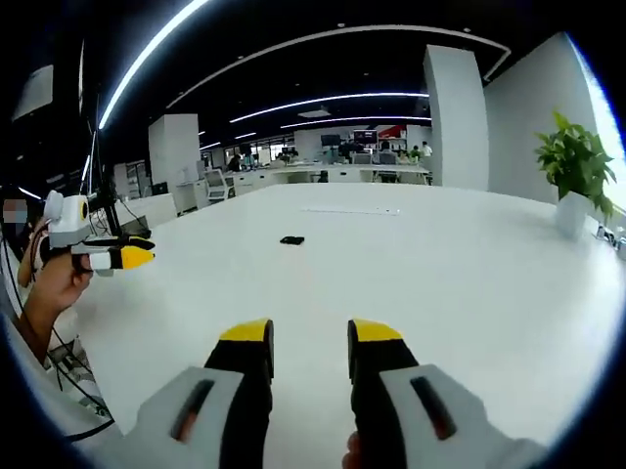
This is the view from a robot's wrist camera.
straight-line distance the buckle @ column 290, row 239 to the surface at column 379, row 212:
0.247 m
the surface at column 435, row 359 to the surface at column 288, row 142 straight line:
5.625 m
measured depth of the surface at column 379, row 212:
0.495 m
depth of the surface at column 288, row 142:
5.094 m
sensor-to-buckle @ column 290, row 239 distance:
0.373 m
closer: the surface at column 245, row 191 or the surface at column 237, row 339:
The surface at column 237, row 339
